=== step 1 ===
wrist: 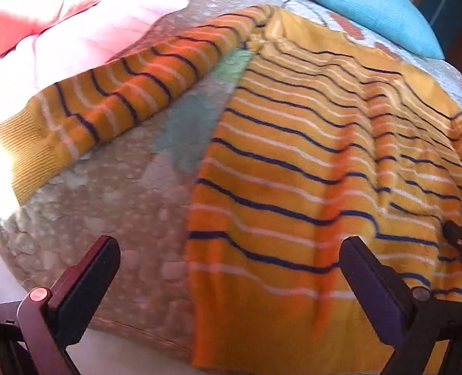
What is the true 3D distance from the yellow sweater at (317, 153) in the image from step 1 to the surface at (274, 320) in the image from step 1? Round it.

15 centimetres.

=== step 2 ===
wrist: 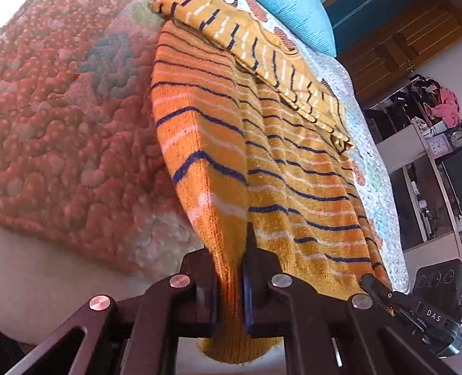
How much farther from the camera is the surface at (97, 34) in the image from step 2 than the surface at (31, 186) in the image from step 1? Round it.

6 centimetres.

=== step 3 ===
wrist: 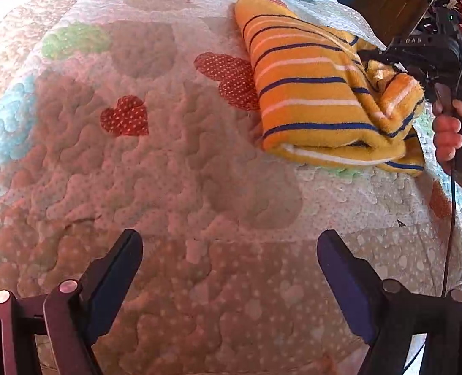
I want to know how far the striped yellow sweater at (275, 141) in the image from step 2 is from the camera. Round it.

29 centimetres.

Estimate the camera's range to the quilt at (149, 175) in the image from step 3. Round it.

17 centimetres.

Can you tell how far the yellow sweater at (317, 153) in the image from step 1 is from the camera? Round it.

22 centimetres.

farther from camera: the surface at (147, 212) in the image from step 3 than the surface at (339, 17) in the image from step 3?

No.

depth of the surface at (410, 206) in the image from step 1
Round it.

21 centimetres.

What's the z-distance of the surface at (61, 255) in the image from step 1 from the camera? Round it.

13 centimetres.

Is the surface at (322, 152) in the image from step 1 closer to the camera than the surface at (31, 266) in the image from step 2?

No.

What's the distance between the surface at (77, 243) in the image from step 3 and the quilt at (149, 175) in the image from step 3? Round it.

7 centimetres.

